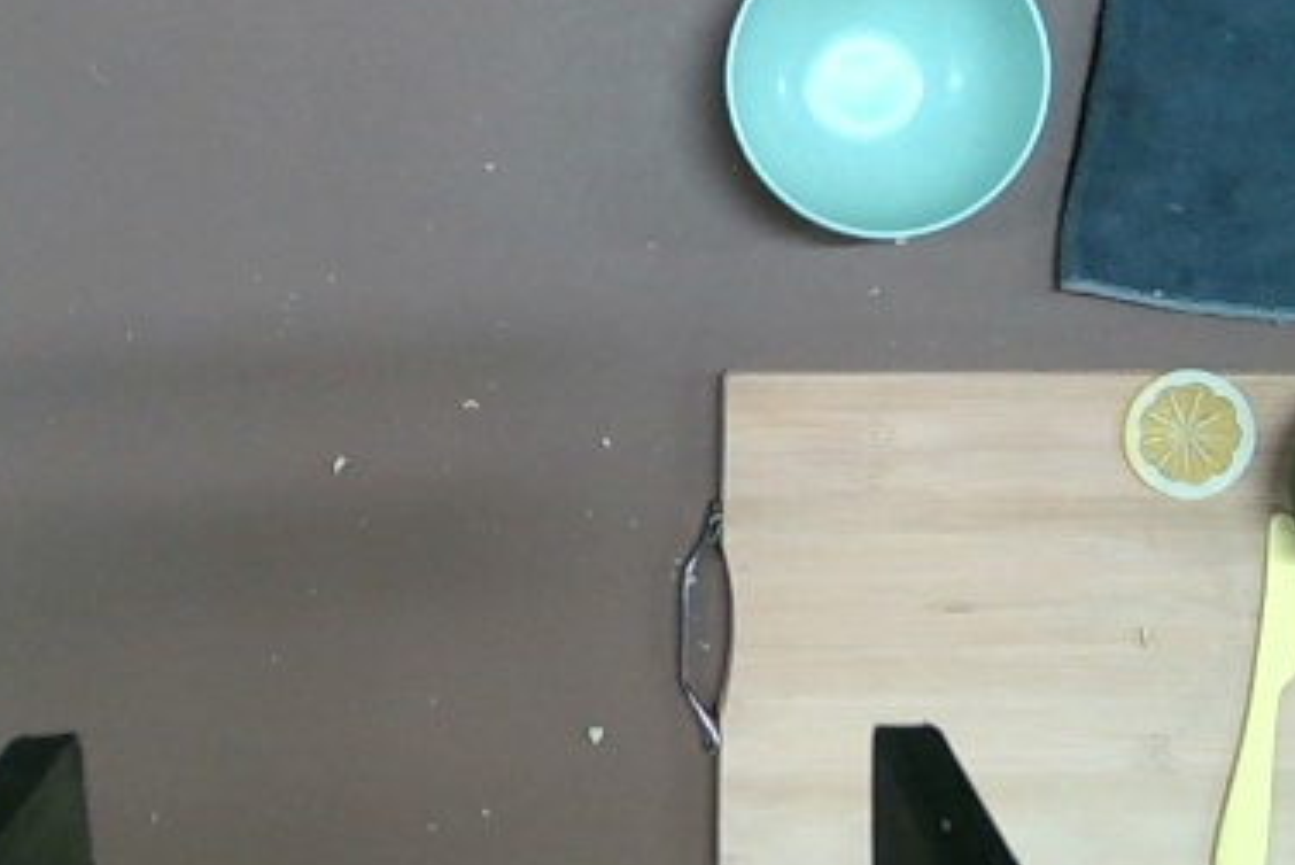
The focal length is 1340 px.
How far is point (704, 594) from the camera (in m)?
0.609
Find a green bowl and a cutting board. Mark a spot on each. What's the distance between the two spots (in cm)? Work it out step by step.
Green bowl: at (890, 70), depth ≈ 58.5 cm
Cutting board: at (952, 553), depth ≈ 60.0 cm
Offset across the image ≈ 21.7 cm
Depth offset = 60.0 - 58.5 = 1.5 cm
Total distance = √(offset across the image² + depth offset²) = √(21.7² + 1.5²) = 21.8 cm
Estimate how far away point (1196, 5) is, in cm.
58.8
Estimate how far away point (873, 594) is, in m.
0.602
